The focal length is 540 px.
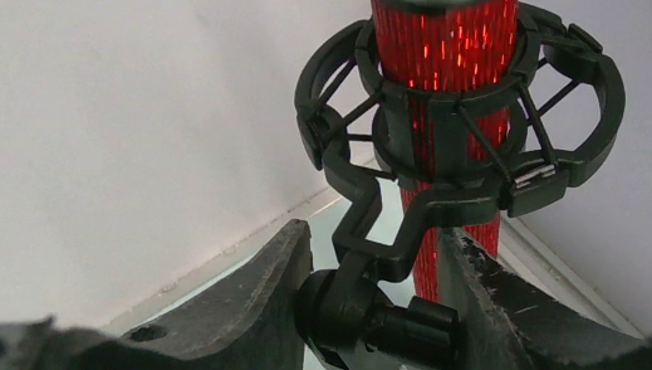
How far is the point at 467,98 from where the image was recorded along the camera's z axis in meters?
0.137

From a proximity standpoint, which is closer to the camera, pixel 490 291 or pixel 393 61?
pixel 490 291

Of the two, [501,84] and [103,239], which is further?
[103,239]

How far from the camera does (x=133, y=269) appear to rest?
515 mm

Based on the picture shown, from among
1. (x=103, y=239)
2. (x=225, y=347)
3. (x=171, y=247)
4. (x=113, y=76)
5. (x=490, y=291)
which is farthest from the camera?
(x=171, y=247)

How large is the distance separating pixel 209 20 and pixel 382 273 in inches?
13.05

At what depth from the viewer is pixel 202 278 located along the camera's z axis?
0.534 metres

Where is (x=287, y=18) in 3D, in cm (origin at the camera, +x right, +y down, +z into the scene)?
(-3.0, -13.4, 43.5)

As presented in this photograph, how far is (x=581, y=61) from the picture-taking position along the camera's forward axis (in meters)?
0.150

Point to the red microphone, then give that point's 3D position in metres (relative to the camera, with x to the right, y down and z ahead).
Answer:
[440, 32], at (0.028, -0.037, 0.128)

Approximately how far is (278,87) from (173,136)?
95mm

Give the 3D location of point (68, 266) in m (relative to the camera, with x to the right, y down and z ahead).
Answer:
(-0.217, 0.068, 0.480)

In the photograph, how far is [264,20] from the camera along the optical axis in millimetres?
427

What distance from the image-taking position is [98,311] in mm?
525

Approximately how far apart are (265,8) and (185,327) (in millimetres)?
377

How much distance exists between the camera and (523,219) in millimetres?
482

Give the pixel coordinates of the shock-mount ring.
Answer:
(591, 107)

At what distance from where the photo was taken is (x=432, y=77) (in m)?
0.138

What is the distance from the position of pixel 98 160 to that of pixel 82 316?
0.171 meters
